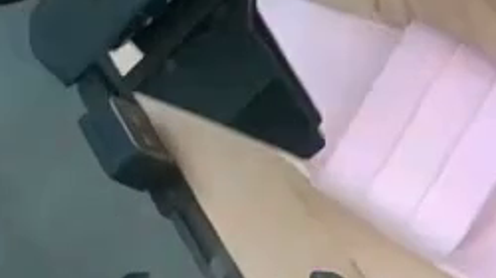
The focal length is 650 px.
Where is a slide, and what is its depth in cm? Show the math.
Location: (461, 159)
Opposite edges: (375, 224), (479, 51)
Size in pixels = sqrt((479 - 375)^2 + (224 - 51)^2) = 202 px
True size: about 9.4 cm
Depth = focal length * true size / size in pixels = 650 * 9.4 / 202 = 30.2 cm
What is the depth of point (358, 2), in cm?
37.4
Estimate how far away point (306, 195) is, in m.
0.36
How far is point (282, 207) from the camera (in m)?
0.37
